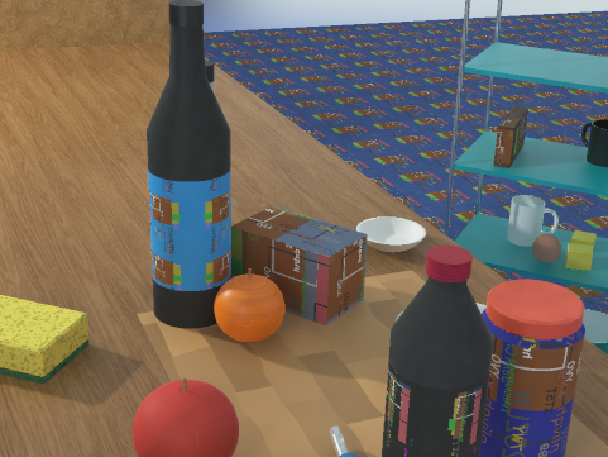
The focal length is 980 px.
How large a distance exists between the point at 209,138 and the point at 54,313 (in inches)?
8.31

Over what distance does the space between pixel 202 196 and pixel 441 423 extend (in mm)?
345

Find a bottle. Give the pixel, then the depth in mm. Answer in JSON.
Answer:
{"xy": [188, 181], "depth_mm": 885}

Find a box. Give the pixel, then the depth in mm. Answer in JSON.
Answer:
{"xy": [302, 261], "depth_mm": 947}

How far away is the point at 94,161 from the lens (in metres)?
1.36

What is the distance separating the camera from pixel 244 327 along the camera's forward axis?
0.89 meters

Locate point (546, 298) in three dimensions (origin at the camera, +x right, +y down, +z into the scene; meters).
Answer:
(0.181, 0.052, 0.723)

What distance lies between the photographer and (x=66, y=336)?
2.857ft

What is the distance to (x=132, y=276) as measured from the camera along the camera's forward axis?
1.04m

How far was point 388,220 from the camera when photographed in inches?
45.72

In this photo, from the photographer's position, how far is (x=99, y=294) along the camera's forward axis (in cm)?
100.6

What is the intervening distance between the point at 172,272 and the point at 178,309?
0.04 metres

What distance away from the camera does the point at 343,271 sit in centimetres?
95.6

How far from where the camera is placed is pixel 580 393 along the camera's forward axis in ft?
2.81

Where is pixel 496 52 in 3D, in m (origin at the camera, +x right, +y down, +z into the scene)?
(0.439, -0.402, 2.225)
